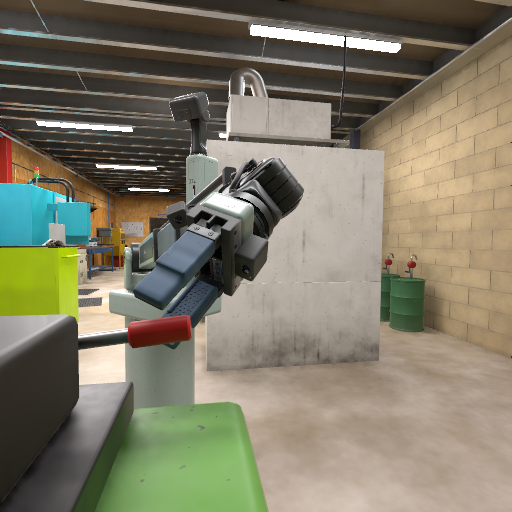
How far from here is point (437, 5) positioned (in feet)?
9.365

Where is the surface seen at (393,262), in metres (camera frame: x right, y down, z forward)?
(2.056, 0.097, 4.703)

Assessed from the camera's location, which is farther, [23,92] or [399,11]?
[23,92]

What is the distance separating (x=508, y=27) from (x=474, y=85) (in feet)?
1.831

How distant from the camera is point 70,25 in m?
3.052

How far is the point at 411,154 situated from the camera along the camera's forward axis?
4.301 metres

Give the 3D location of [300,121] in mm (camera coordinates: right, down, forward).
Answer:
(377, -1140, 2666)

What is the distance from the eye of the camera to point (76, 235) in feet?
15.225

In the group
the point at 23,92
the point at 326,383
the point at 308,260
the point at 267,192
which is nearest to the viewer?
the point at 267,192

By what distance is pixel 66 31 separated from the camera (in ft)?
10.000

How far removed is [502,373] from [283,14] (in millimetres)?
3612

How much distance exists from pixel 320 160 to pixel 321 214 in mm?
454

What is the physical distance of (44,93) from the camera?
4592 millimetres

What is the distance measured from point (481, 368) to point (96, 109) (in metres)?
5.667

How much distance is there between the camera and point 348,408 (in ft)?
6.623

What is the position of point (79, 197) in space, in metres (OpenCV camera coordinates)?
(-5.033, -1.668, 8.970)

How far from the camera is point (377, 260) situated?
279.4 centimetres

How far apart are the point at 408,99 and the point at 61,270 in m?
4.699

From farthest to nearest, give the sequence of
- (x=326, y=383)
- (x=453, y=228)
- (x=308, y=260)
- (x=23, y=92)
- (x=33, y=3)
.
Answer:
(x=23, y=92), (x=453, y=228), (x=33, y=3), (x=308, y=260), (x=326, y=383)

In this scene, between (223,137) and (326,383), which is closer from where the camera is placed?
(326,383)

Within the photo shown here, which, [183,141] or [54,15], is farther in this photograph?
[183,141]

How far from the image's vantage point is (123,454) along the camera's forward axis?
0.226m

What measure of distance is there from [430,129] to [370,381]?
3.253m
